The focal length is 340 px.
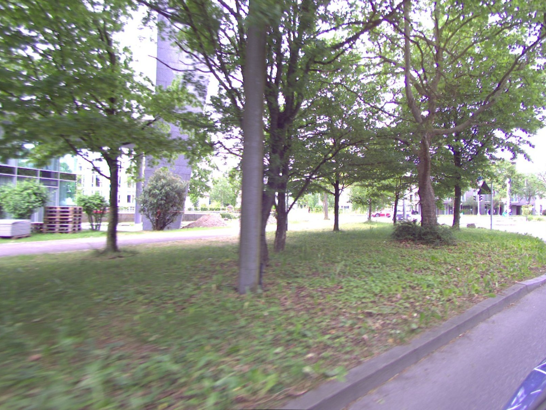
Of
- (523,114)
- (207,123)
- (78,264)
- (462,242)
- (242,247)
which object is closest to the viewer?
(242,247)

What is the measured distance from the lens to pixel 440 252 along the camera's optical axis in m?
8.83

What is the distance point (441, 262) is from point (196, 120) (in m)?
6.18

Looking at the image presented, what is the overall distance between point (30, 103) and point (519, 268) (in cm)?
965

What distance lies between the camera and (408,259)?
762 cm

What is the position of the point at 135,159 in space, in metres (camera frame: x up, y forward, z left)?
(1.32, 10.17, 4.12)

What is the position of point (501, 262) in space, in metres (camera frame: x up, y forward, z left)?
(-1.29, 7.95, -5.36)

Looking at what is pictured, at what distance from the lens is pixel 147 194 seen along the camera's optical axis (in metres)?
18.3

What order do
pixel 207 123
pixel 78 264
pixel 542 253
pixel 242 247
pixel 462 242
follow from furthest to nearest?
pixel 462 242 → pixel 542 253 → pixel 78 264 → pixel 207 123 → pixel 242 247

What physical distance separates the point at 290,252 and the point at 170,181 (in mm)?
11357

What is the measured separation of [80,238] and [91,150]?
7.22 m

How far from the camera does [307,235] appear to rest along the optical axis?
1471 centimetres

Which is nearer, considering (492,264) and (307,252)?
(492,264)

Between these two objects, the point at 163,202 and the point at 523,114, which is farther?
the point at 163,202

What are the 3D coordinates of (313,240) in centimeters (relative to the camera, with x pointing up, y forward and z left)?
(-129, 1303, -156)

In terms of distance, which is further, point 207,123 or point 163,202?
point 163,202

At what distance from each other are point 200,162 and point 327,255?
19.7ft

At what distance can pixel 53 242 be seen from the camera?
12238mm

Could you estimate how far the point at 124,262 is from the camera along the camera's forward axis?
7.52 metres

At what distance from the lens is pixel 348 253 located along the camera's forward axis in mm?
9134

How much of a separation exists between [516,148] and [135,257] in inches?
727

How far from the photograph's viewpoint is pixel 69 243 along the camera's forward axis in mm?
11963

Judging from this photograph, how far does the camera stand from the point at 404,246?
973 centimetres
